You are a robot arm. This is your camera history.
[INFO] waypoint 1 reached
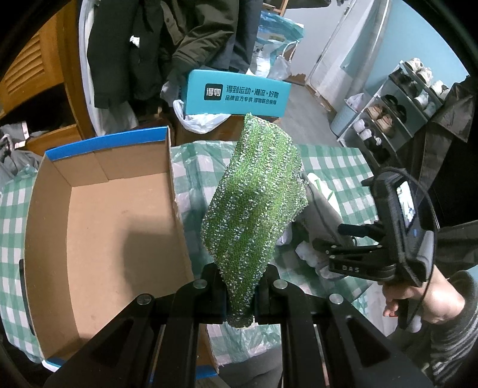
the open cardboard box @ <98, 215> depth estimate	9.8 in
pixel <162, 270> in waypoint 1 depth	9.6 in
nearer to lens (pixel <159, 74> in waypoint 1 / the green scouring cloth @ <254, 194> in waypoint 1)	the green scouring cloth @ <254, 194> in waypoint 1
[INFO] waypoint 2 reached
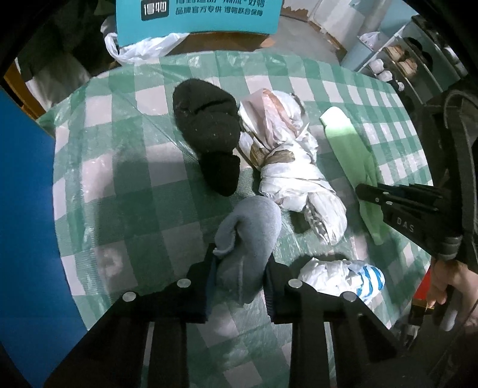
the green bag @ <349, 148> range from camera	7.8 in
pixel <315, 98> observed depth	7.6 in
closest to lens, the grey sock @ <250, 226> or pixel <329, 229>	the grey sock @ <250, 226>
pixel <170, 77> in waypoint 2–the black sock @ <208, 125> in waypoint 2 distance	3.4 in
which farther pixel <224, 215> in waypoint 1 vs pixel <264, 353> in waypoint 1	pixel <264, 353> in waypoint 1
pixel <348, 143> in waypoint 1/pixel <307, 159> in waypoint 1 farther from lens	pixel <348, 143> in waypoint 1
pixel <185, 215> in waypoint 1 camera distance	11.4 in
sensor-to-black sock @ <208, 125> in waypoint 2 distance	4.8 in
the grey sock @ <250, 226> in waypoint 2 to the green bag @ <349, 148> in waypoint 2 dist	7.4 in
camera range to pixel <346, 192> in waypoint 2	7.4 in
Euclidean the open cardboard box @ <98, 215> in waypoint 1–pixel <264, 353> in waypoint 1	13.9 in
